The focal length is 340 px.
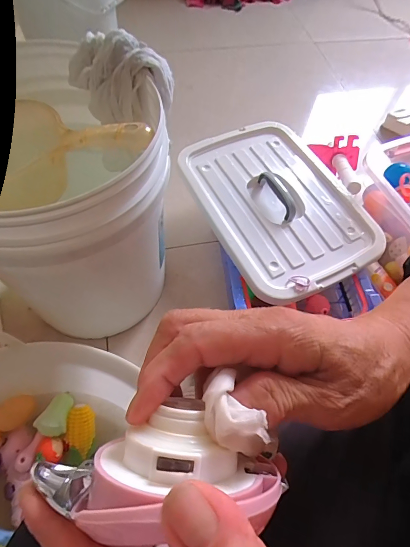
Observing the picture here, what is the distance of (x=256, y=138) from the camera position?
2.387 feet

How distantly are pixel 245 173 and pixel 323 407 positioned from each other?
0.607 m

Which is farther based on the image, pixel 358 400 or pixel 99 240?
pixel 99 240

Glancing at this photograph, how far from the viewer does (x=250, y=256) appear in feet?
1.987

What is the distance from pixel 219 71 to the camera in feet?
3.387

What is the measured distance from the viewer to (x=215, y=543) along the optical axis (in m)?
0.101

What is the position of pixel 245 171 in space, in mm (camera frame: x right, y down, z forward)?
(84, -211, 698)

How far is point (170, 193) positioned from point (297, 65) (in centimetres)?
70.4

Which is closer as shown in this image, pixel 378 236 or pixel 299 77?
pixel 378 236

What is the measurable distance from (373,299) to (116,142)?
1.598ft

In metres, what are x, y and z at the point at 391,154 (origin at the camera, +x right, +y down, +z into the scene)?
(0.384, -0.245, 0.694)

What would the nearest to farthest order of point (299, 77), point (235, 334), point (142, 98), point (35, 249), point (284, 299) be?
point (235, 334) → point (35, 249) → point (142, 98) → point (284, 299) → point (299, 77)

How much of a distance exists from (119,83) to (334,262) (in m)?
0.445

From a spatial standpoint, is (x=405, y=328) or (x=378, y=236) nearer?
(x=405, y=328)

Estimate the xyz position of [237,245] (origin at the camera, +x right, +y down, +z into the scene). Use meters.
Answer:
(0.060, -0.050, 0.612)

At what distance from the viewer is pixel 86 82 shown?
42.2 centimetres

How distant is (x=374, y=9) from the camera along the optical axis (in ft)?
3.826

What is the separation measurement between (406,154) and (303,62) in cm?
60.0

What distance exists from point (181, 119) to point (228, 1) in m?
0.567

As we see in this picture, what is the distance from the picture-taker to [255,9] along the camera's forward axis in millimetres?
1113

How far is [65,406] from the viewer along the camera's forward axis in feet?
1.632

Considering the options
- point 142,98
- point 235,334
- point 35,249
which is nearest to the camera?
point 235,334

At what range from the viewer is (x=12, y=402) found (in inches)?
19.38
